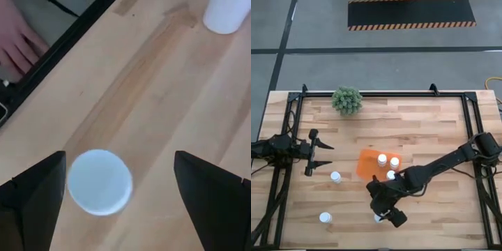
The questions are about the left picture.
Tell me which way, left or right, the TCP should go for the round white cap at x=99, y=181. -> Left, judging by the image.
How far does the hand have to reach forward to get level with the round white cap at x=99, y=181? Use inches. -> Close to 0.9 inches.
